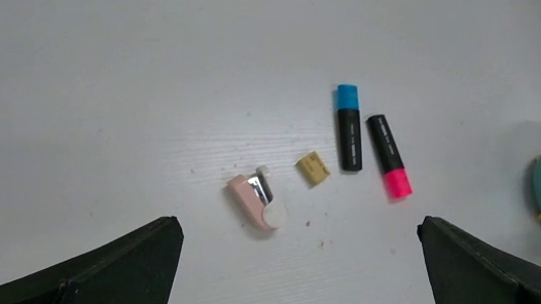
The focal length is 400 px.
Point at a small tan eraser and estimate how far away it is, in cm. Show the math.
Pixel: (312, 167)
Opposite edges: (304, 156), (322, 181)
Size in pixels = sqrt((322 - 304)^2 + (181 - 156)^2) = 31 px
True size: about 3.4 cm
Depth = focal length * true size / size in pixels = 400 * 3.4 / 31 = 43.9 cm
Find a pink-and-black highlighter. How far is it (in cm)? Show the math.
Pixel: (397, 181)
Opposite edges: (373, 115), (402, 198)
Size in pixels = sqrt((402 - 373)^2 + (198 - 115)^2) = 88 px
True size: about 10.7 cm
Depth = focal length * true size / size in pixels = 400 * 10.7 / 88 = 48.6 cm
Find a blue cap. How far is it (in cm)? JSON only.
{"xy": [347, 92], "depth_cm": 47.7}
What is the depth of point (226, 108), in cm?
43.1
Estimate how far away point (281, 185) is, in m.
0.432
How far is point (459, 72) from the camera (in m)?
0.580
